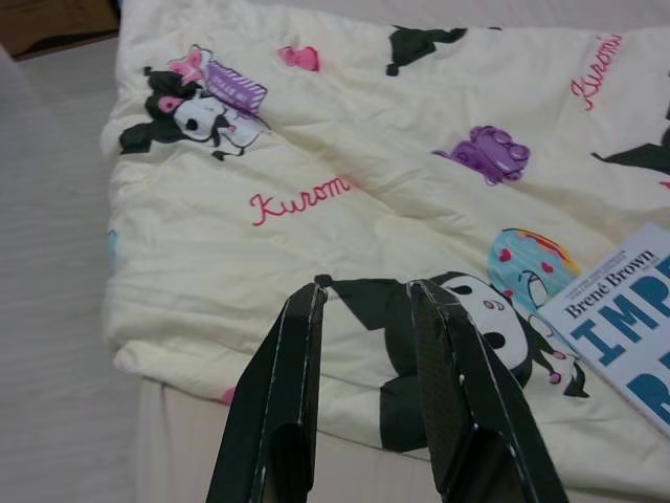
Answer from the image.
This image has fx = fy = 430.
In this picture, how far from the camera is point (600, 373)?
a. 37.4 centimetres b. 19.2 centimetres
a.
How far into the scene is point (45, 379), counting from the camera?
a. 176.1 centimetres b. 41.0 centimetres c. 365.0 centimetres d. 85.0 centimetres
d.
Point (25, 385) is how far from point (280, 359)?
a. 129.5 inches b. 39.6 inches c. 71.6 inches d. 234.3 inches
b.
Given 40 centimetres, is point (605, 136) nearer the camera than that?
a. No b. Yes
a.
